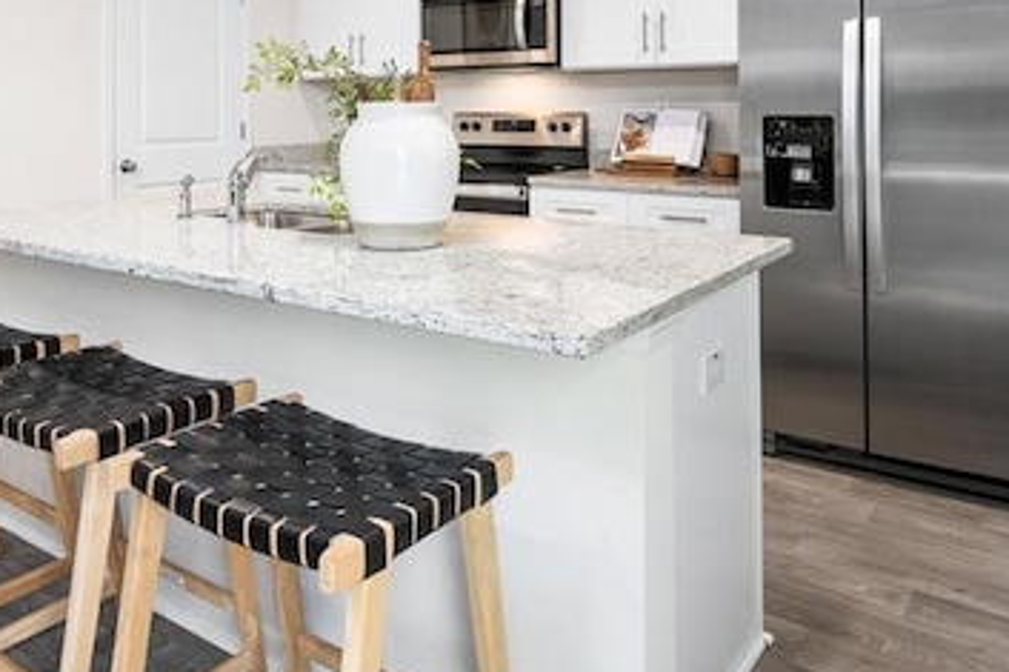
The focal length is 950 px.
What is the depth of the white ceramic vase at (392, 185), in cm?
187.2
